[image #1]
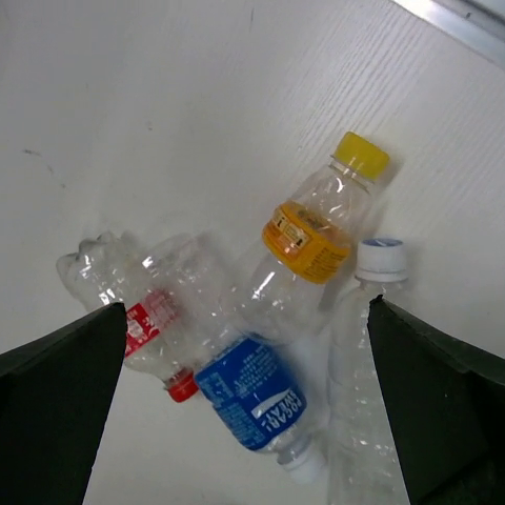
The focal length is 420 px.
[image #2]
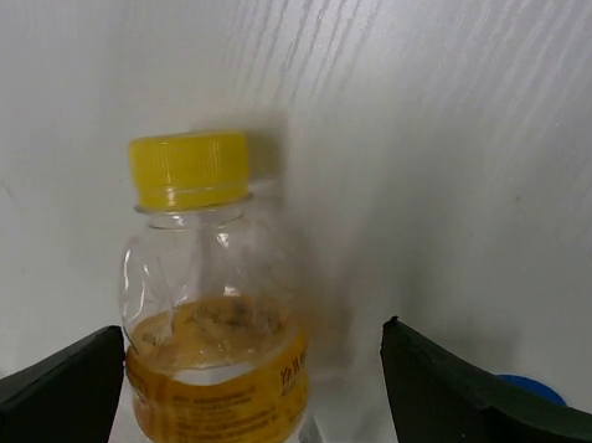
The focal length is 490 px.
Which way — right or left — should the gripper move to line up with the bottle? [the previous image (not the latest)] Right.
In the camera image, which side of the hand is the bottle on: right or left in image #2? Left.
